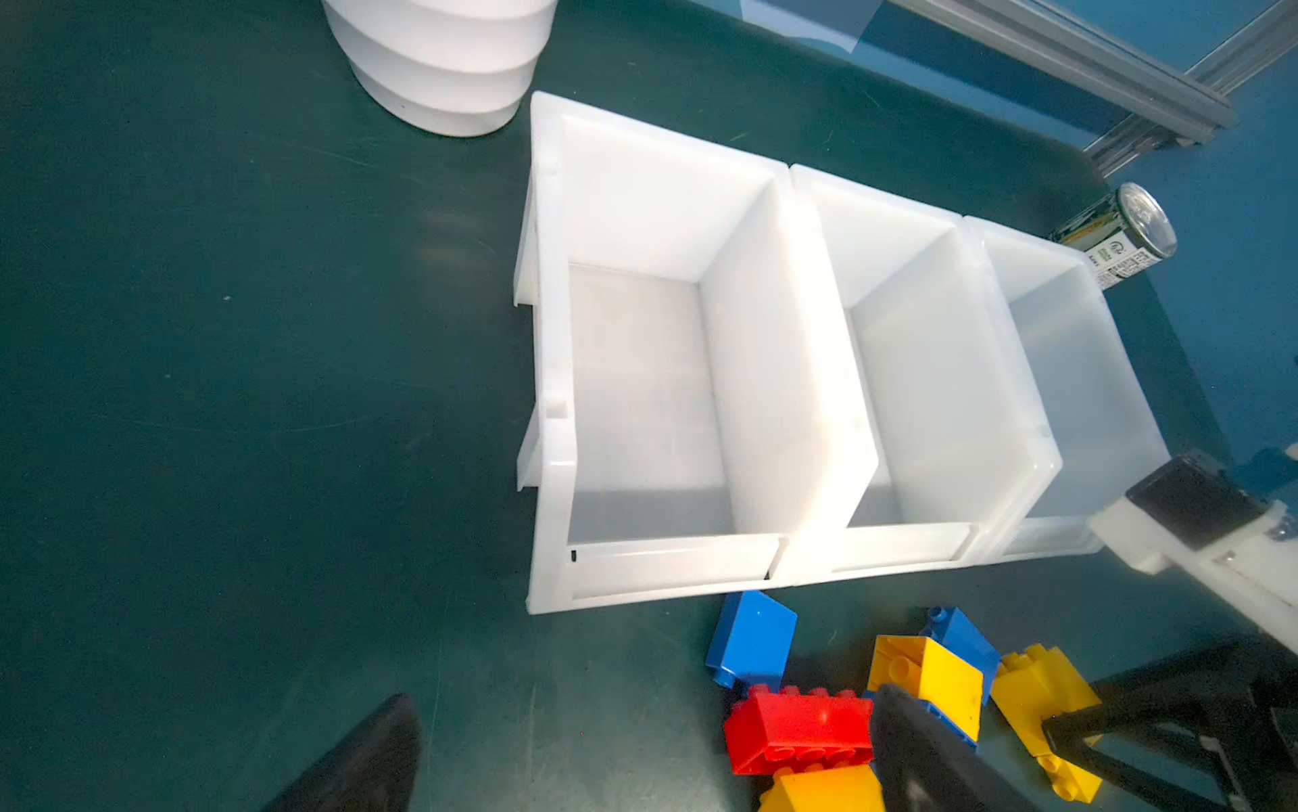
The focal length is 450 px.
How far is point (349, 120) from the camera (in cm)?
22.8
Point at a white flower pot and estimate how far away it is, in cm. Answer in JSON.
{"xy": [443, 57], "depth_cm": 20.4}
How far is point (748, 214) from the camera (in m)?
0.228
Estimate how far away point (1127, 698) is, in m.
0.219
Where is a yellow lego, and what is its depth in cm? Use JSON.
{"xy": [912, 664], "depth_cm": 22.7}
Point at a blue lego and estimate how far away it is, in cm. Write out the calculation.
Pixel: (754, 627)
Endpoints: (715, 632), (789, 652)
Apparent span = sqrt((789 - 715)^2 + (652 - 632)^2) = 77 px
Physical span: about 3.6 cm
Distance from the camera = focal length * physical span / apparent span = 450 * 3.6 / 77 = 21.0 cm
